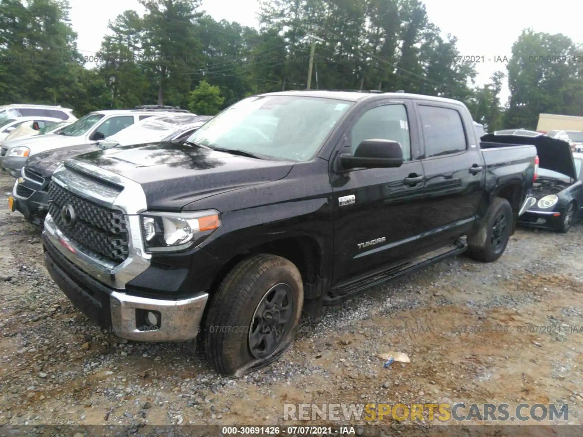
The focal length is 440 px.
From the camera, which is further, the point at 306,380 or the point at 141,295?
the point at 306,380

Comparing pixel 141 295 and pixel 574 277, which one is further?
pixel 574 277

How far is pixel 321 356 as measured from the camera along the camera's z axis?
334cm

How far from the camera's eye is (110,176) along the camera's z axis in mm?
2635

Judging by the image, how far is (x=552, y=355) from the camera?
359cm

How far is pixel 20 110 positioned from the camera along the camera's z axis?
48.0 ft

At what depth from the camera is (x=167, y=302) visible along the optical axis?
8.20 feet

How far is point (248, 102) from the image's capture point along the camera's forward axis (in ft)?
13.8

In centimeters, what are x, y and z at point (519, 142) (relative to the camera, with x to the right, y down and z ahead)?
(371, -123, 718)

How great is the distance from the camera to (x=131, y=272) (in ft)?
8.15

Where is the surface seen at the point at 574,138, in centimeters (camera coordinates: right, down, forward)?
(1688, -475, 2636)

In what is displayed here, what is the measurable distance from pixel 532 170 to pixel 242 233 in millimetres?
4894

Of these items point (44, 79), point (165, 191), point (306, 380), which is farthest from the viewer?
point (44, 79)

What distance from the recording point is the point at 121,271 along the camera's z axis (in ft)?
8.19

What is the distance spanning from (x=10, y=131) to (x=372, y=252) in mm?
12486

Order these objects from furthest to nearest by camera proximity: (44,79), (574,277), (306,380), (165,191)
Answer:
(44,79), (574,277), (306,380), (165,191)

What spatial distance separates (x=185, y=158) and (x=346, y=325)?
6.44ft

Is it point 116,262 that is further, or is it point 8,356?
point 8,356

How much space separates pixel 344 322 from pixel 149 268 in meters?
2.00

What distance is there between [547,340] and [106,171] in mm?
3808

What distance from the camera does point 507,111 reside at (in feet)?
208

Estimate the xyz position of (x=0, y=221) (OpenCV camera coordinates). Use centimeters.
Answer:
(-419, 5, 637)

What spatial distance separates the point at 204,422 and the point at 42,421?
90 centimetres
